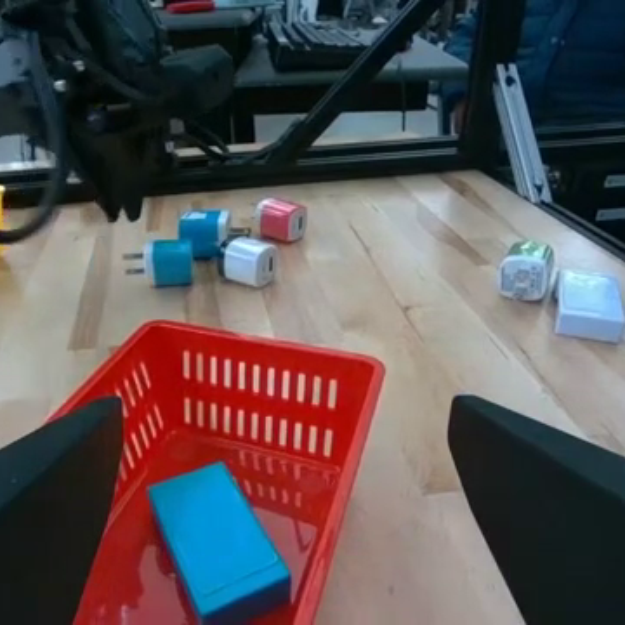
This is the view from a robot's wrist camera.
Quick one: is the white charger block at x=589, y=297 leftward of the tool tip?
No
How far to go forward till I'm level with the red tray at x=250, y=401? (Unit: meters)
Looks like 0.135 m.
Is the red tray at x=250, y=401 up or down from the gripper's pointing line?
You'd move down.
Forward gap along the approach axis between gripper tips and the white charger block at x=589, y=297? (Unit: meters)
0.232 m forward.
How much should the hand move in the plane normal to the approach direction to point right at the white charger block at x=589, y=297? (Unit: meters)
Move 0.206 m right and 0.051 m down.
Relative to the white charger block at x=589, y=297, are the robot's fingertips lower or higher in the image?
In the image, the robot's fingertips appear lower than the white charger block at x=589, y=297.
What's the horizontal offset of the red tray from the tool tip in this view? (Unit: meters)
It comes to 0.005 m left.
